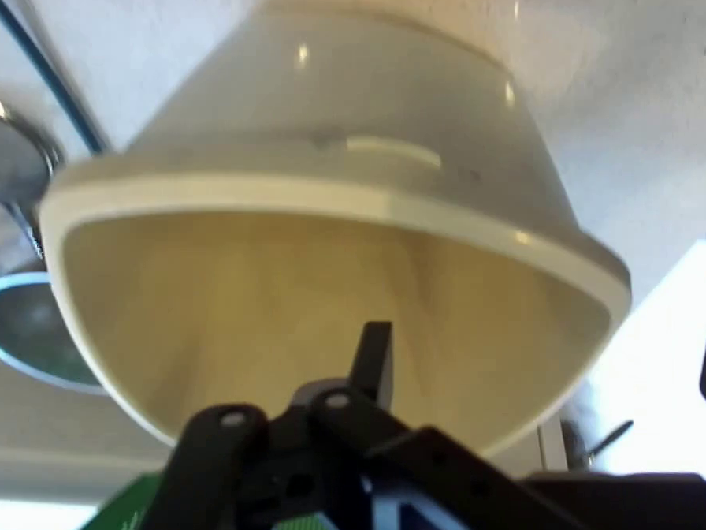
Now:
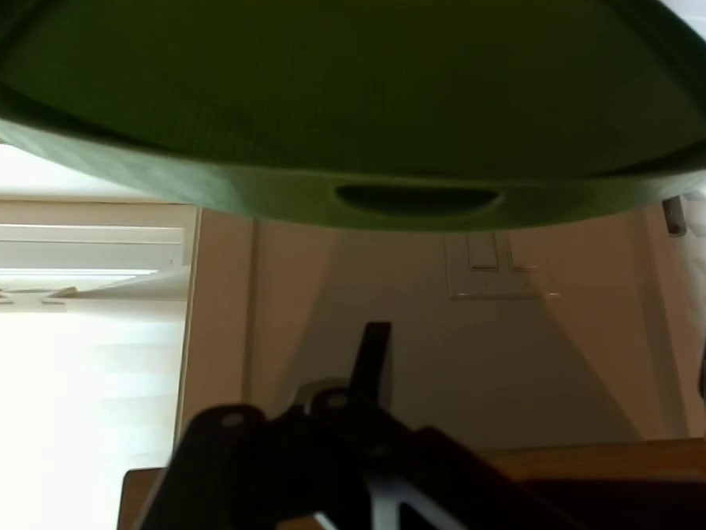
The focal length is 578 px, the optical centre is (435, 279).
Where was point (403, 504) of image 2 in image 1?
on the gripper
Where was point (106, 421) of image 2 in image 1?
out of view
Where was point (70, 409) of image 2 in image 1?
out of view
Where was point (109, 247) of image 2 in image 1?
out of view
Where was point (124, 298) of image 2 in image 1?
out of view
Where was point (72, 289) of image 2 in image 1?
out of view
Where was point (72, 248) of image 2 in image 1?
out of view
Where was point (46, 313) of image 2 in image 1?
out of view
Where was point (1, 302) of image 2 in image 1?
out of view
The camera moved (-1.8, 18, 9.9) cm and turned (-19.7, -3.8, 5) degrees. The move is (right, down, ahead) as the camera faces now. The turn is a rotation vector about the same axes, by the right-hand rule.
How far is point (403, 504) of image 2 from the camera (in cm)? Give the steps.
In image 1: it moves with the camera, so can't triangulate
Depth by eye ≈ 9.6 cm
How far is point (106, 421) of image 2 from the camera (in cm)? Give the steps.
In image 1: out of view, so can't triangulate
Depth by eye ≈ 57.6 cm
